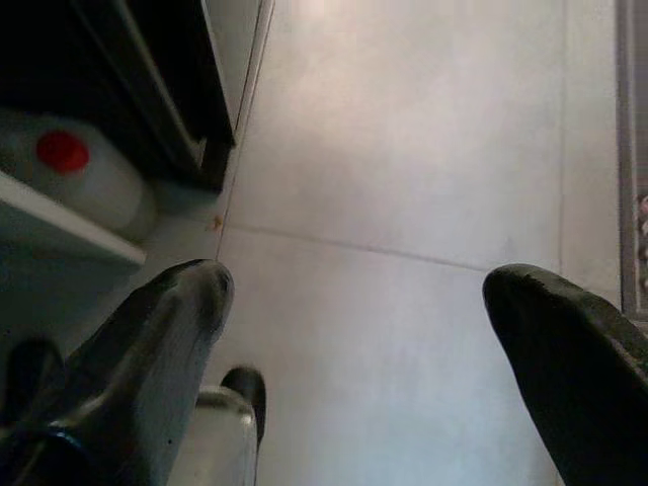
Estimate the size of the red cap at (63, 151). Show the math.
Physical size ~ 4.2 cm
Edges: (51, 169), (74, 136)
Size in pixels = sqrt((74 - 51)**2 + (169 - 136)**2) = 40 px
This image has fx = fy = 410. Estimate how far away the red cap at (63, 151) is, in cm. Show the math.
Distance from the camera = focal length * physical size / size in pixels = 410 * 4.2 / 40 = 43.0 cm
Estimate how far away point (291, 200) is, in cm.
66.0
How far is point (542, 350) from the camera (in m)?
0.08
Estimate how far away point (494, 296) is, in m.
0.10
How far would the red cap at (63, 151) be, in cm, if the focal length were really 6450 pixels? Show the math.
Distance from the camera = focal length * physical size / size in pixels = 6450 * 4.2 / 40 = 677.2 cm
